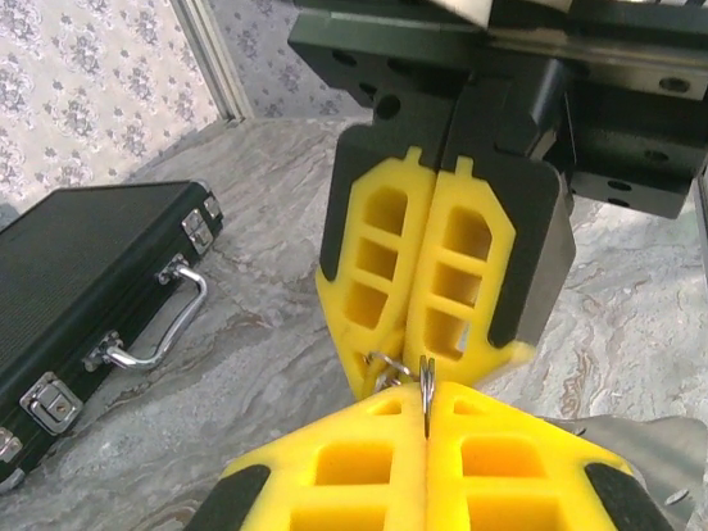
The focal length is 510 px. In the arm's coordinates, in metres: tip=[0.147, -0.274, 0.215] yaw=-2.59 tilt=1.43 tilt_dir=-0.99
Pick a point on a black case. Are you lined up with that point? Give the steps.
Black case: pixel (84, 255)
Going straight down, the gripper lands: below the picture
Error right in the picture ≈ -0.323 m
Error up in the picture ≈ 0.283 m
Picture right, in the arm's axes = (cos(yaw), sin(yaw)) = (cos(-2.59), sin(-2.59)) = (-0.852, -0.524)
Picture up, in the arm's axes = (-sin(yaw), cos(yaw)) = (0.524, -0.852)
Move = error right * picture right + error up * picture up = -0.323 * (-0.852, -0.524) + 0.283 * (0.524, -0.852) = (0.423, -0.072) m
New position = tip + move = (0.147, -0.274) + (0.423, -0.072) = (0.570, -0.346) m
Length of the move = sqrt(0.423^2 + (-0.072)^2) = 0.429 m
Lined up (within 0.02 m)? 0.429 >= 0.02, so no
